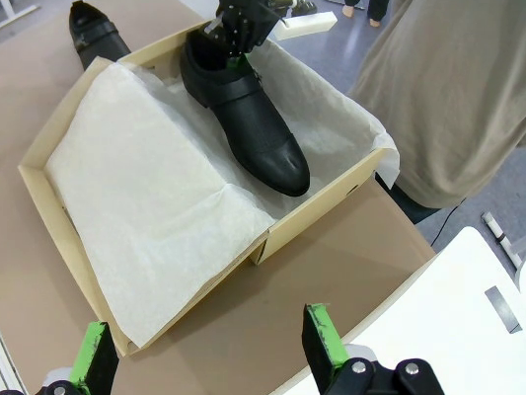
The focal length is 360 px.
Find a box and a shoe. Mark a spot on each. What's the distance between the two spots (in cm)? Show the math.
Box: at (160, 57), depth ≈ 50.0 cm
Shoe: at (262, 141), depth ≈ 43.6 cm
Gap across the image ≈ 20.6 cm
Depth gap = 50.0 - 43.6 = 6.4 cm
Total distance = sqrt(gap across the image^2 + depth gap^2) = sqrt(20.6^2 + 6.4^2) = 21.6 cm
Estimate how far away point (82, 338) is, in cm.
42.9
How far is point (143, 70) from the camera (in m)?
0.471
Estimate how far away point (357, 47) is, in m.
2.017
